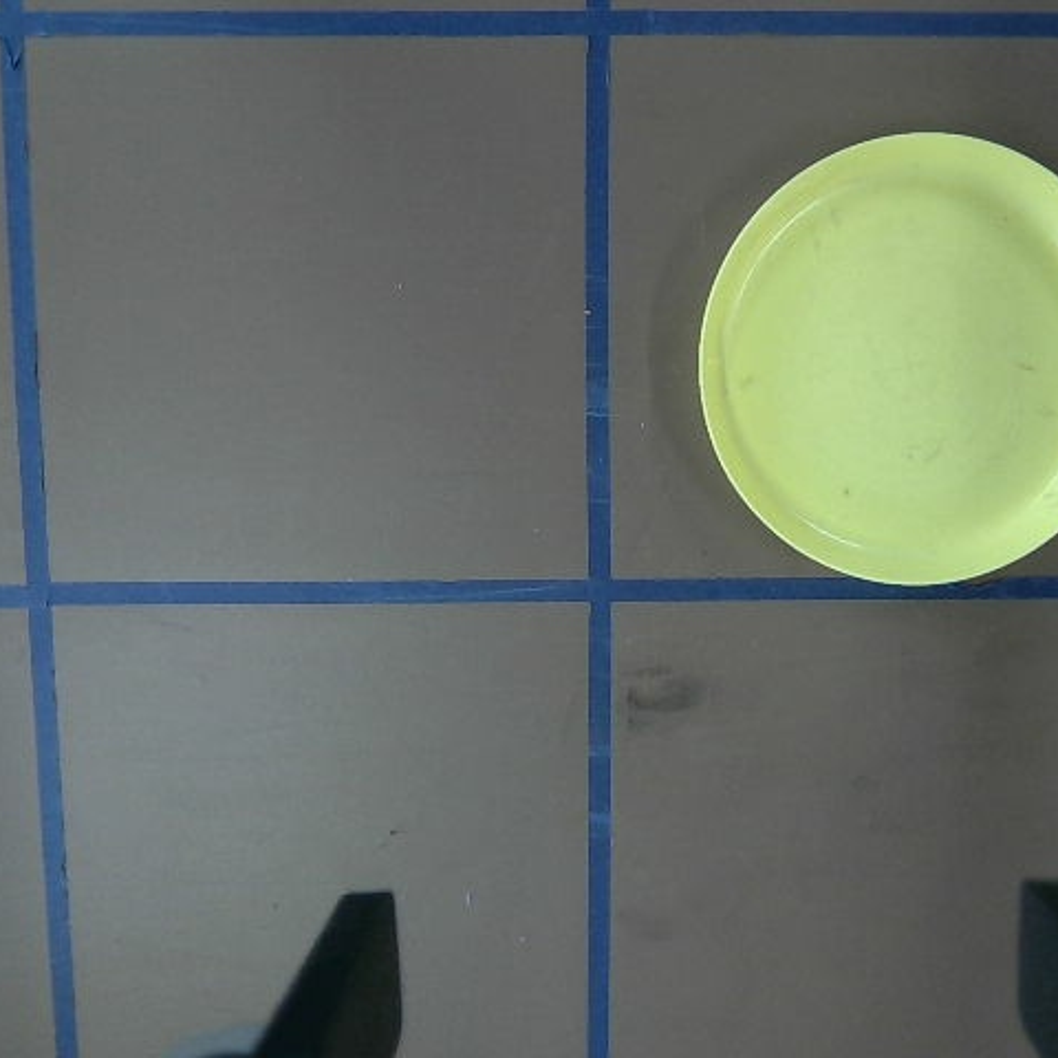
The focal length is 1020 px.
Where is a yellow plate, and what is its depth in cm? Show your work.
Location: (920, 358)
Edge pixels: (920, 133), (920, 583)
Size in pixels = 583 − 133 = 450 px
True size ≈ 18.6 cm
Distance = focal length × true size / size in pixels = 1020 × 18.6 / 450 = 42.2 cm
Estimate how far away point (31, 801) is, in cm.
45.5
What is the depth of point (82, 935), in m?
0.462
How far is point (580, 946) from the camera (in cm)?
46.7
